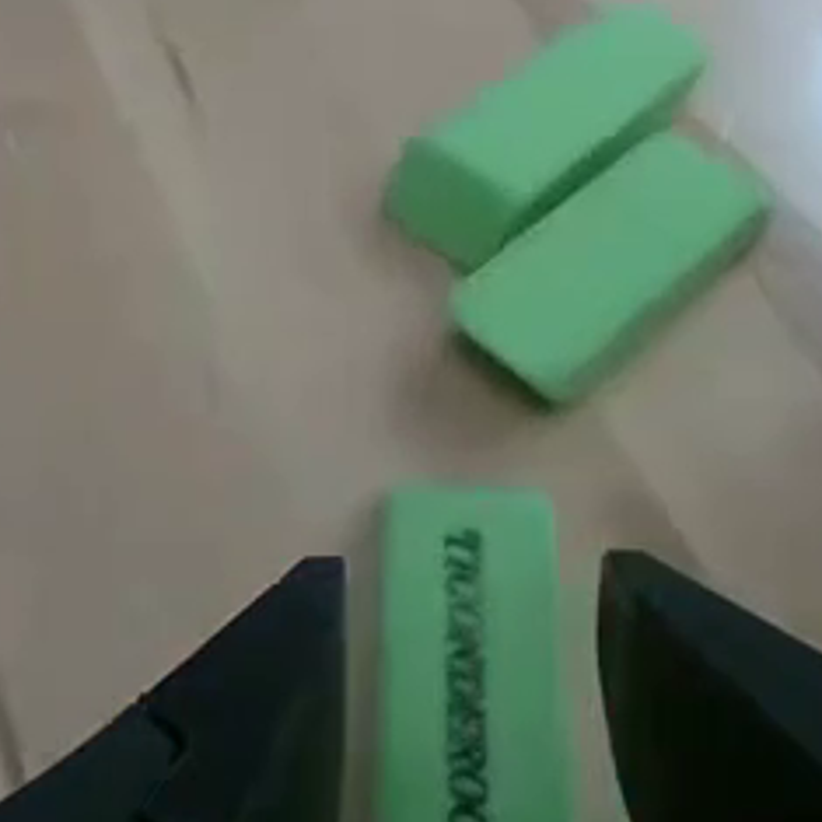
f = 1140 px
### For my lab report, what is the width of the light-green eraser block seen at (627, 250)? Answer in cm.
approximately 2.1 centimeters

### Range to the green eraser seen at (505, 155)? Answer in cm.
approximately 16.7 centimeters

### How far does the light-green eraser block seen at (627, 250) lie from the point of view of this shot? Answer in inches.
approximately 6.2 inches

